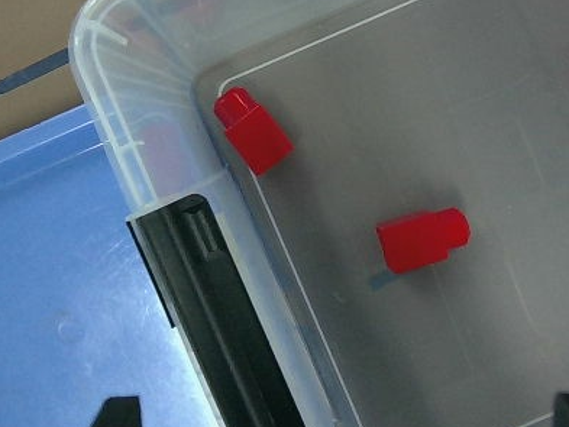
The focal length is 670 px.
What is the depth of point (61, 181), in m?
0.471
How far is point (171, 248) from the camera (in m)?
0.300
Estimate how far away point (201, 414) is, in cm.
47.5
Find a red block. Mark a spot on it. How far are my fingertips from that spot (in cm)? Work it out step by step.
Where the fingertips would meet: pixel (350, 401), depth ≈ 16.0 cm
Red block: pixel (255, 135), depth ≈ 43.6 cm
Ahead = object depth - fingertip depth = 43.6 - 16.0 = 27.6 cm
Right of the fingertips ≈ -4.2 cm
Down from the fingertips ≈ -7.3 cm
Distance = √(ahead² + right² + down²) = √(27.6² + (-4.2)² + (-7.3)²) = 28.9 cm
